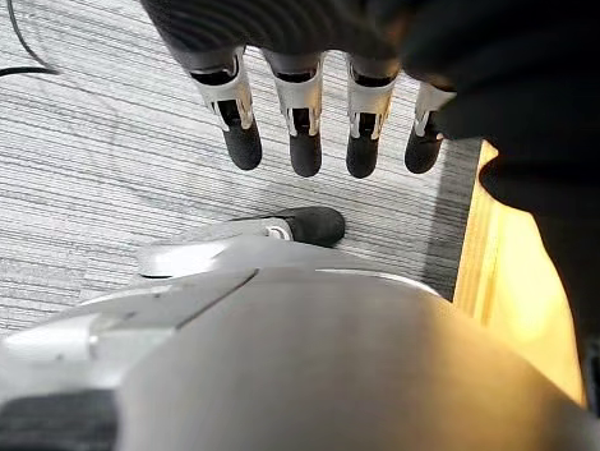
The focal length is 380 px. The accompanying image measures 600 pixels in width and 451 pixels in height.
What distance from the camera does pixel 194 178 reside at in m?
0.577

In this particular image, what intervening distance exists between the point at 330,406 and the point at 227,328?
0.034 m

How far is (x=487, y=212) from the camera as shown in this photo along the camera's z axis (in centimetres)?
42.4

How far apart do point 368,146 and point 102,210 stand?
47.8 centimetres

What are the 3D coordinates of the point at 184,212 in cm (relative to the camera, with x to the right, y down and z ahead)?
(-16.2, -1.8, 57.4)

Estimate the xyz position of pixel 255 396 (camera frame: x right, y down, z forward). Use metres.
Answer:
(-0.007, 0.028, 0.064)

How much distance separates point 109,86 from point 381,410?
0.611 m

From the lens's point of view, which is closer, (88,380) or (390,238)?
(88,380)

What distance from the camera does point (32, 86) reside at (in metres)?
0.551

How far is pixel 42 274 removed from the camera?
54.9cm

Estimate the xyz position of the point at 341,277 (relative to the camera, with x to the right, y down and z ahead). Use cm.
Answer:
(1.3, 1.6, 11.7)

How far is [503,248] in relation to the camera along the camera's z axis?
1.349ft

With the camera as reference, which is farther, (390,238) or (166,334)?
(390,238)

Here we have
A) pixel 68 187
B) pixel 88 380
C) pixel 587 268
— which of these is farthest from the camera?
pixel 68 187

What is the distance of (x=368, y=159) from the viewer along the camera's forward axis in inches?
7.61

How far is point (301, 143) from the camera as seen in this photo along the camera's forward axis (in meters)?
0.187

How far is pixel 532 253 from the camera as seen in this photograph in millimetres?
415

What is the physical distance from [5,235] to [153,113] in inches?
9.58

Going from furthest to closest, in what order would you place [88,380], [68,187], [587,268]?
1. [68,187]
2. [88,380]
3. [587,268]

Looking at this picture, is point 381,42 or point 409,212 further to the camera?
point 409,212

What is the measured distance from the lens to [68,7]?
556 millimetres

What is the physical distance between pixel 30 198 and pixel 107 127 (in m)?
0.134

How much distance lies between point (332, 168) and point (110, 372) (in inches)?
21.35
